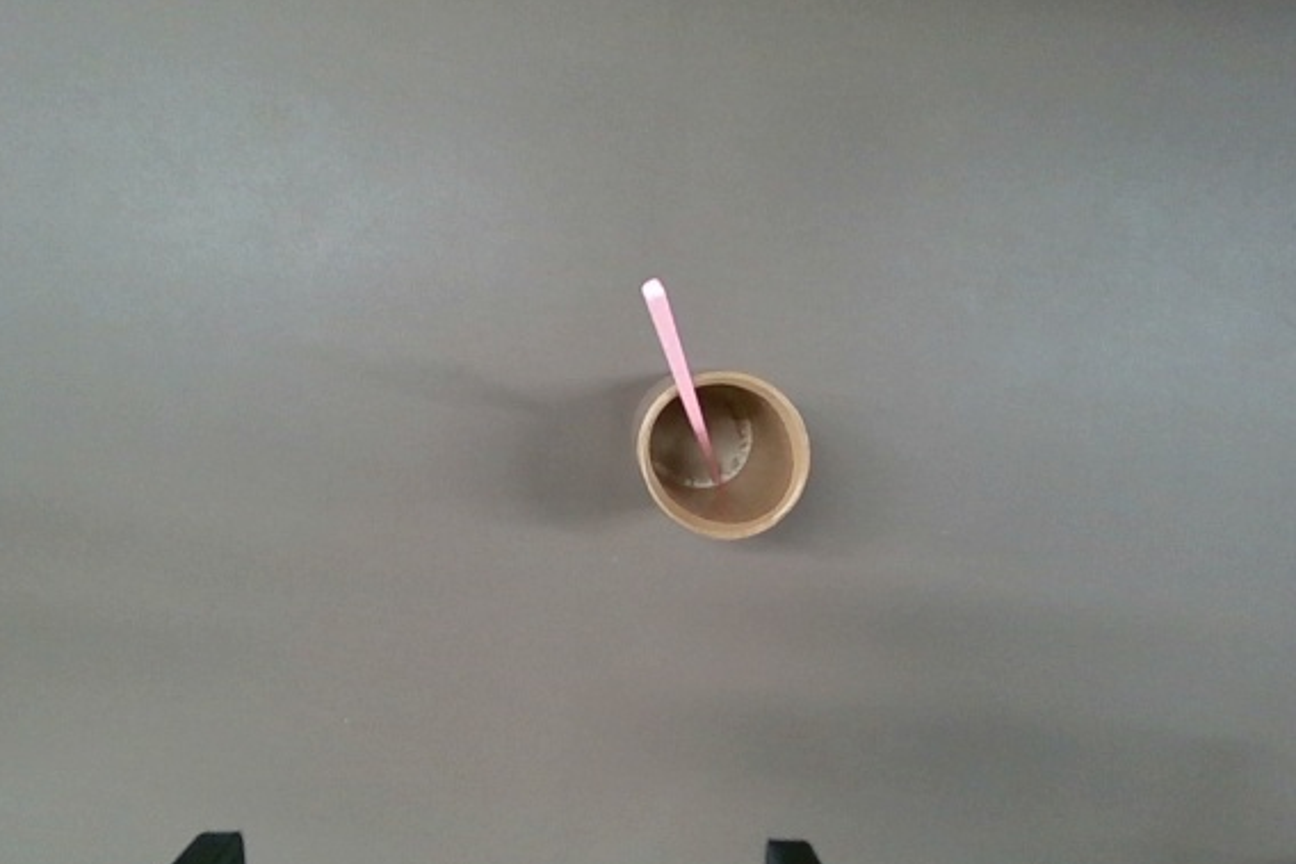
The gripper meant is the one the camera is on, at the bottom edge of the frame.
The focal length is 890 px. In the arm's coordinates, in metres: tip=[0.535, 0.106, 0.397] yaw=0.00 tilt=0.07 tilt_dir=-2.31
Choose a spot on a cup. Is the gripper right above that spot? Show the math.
Cup: pixel (756, 477)
Going straight down, the gripper lands at: (578, 525)
Error right in the image ≈ 0.102 m
Error up in the image ≈ 0.034 m
Image right, in the arm's axes = (cos(yaw), sin(yaw)) = (cos(0.00), sin(0.00)) = (1.000, 0.000)
Image up, in the arm's axes = (-sin(yaw), cos(yaw)) = (0.000, 1.000)
Move = error right × image right + error up × image up = 0.102 × (1.000, 0.000) + 0.034 × (0.000, 1.000) = (0.102, 0.034) m
Goal = tip + move = (0.535, 0.106) + (0.102, 0.034) = (0.637, 0.140) m
Length of the move = √(0.102² + 0.034²) = 0.108 m
Lined up (within 0.02 m)? 0.108 ≥ 0.02, so no
